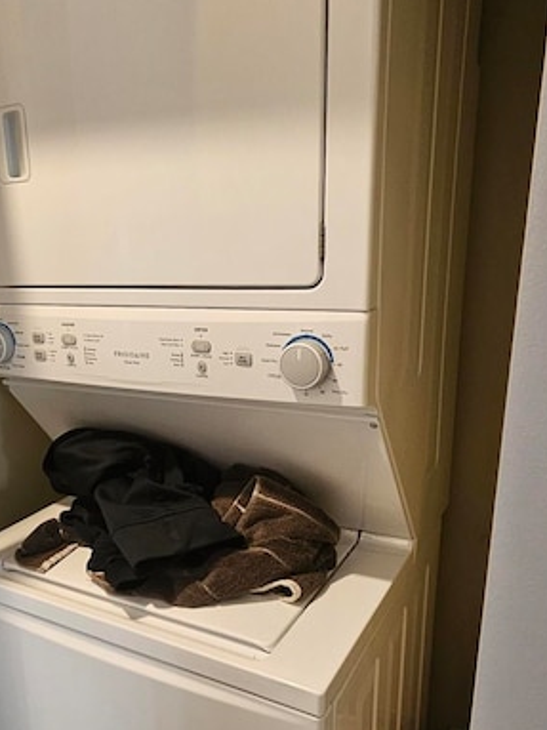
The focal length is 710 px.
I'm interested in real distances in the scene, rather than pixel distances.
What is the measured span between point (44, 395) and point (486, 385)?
108 cm

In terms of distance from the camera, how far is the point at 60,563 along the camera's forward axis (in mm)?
1406

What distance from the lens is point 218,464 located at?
5.14 feet

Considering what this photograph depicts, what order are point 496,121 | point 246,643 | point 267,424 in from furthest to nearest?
point 496,121, point 267,424, point 246,643

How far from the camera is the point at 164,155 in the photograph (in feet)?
4.02

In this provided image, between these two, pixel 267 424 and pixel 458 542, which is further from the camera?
pixel 458 542

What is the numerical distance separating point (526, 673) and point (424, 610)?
3.75ft

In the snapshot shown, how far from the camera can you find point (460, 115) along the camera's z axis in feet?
5.25

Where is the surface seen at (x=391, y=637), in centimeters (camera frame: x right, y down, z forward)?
(22, 54, 141)

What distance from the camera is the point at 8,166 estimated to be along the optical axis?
135 cm

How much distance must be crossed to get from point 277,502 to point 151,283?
1.58 feet

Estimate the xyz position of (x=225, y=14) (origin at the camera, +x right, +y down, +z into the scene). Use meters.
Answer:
(-0.09, -0.53, 1.15)

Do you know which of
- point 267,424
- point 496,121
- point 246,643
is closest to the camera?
point 246,643

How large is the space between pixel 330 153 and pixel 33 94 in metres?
0.58

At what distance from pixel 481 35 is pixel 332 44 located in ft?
2.70

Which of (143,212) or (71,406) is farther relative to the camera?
(71,406)

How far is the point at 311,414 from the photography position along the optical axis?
1.31 metres

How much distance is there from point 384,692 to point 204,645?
452 mm

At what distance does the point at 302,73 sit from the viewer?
3.69 ft

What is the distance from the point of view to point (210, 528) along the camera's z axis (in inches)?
51.4

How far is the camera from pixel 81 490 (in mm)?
1475

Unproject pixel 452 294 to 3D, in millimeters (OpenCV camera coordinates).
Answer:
(384, -148, 1738)

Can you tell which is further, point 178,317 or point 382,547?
point 382,547
